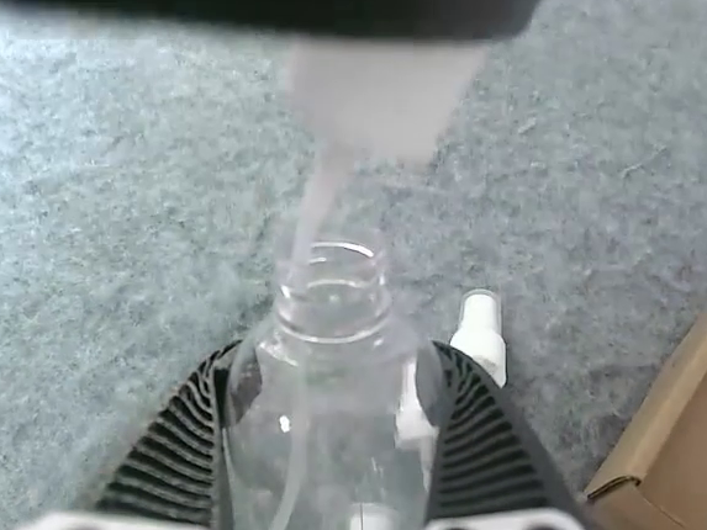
Operator: Please report the distance between the lens and the spot at x=233, y=398. (Unit: inches)
Robot: Somewhere near 4.3 inches.
Operator: Check which of the spot at x=90, y=526 and the spot at x=680, y=58 is farther from the camera.
Robot: It would be the spot at x=680, y=58.
Operator: Range to the spot at x=174, y=510? (Unit: inches)
Robot: I'd estimate 3.2 inches.
Operator: Distance of the spot at x=562, y=510 from camera < 2.3 inches?
Robot: No.
Operator: Looking at this photo, what's the depth of the spot at x=481, y=432? (Unit: inches)
Robot: I'd say 3.7 inches.
Operator: Tell me the distance between the camera and the spot at x=128, y=492. (Unit: inches)
Robot: Depth: 3.2 inches.
